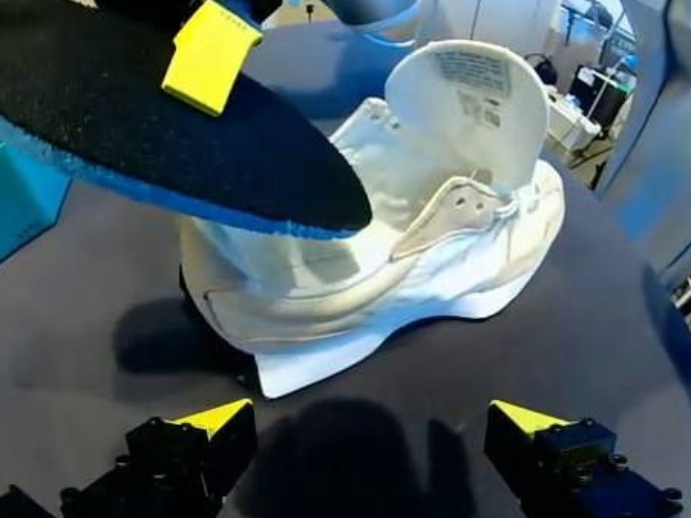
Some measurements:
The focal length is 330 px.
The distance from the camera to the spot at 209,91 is 8.1 cm.
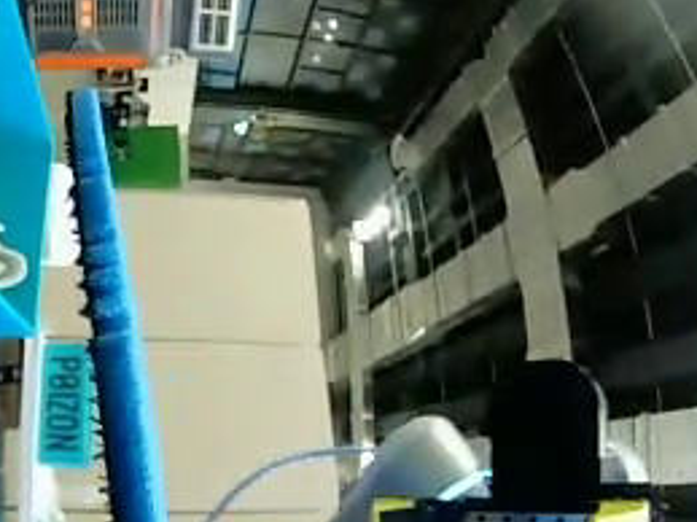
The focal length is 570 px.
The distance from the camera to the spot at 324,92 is 869.0 cm.
